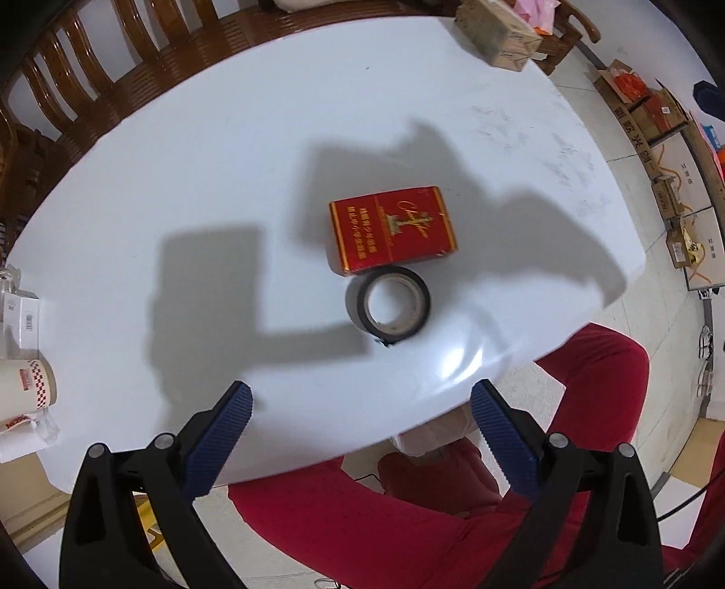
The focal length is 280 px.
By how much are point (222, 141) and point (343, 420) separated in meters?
0.28

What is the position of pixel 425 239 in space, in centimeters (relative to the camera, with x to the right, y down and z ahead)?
(4.7, -4.7, 19.4)

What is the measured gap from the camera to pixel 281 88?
0.734ft

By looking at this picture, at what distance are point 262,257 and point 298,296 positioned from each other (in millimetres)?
44

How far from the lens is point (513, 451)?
0.232 ft

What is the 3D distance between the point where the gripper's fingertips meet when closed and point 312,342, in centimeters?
8.9

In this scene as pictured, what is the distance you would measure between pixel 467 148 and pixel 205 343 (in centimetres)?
29.9

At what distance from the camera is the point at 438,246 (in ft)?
0.64

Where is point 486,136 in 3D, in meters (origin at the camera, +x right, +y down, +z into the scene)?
(0.130, -0.174, 0.227)

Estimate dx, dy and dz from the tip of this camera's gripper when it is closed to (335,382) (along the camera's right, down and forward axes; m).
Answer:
(-0.019, 0.026, 0.080)

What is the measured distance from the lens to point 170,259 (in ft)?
0.69

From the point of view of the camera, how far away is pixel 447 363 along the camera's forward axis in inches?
8.46

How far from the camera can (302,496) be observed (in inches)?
11.86

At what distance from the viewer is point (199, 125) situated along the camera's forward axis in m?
0.22

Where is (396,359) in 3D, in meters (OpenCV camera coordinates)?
(0.028, 0.043, 0.213)

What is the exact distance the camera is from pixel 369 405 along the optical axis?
212mm

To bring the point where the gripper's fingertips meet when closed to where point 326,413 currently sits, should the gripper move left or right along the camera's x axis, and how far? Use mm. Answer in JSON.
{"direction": "left", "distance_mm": 27}

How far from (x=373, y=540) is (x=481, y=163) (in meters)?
0.44

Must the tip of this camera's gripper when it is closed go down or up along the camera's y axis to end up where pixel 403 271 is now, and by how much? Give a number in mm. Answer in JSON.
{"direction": "up", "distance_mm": 58}

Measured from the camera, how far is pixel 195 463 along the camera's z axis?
0.202ft

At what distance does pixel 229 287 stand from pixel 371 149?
172 mm

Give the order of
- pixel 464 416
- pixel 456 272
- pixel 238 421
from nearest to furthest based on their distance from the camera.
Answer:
pixel 238 421 → pixel 456 272 → pixel 464 416

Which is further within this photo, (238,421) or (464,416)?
(464,416)

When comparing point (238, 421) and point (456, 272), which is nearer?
point (238, 421)

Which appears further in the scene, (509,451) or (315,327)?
(315,327)

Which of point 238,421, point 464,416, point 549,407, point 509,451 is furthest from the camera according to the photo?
point 549,407

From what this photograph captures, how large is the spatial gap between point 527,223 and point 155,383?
385 mm
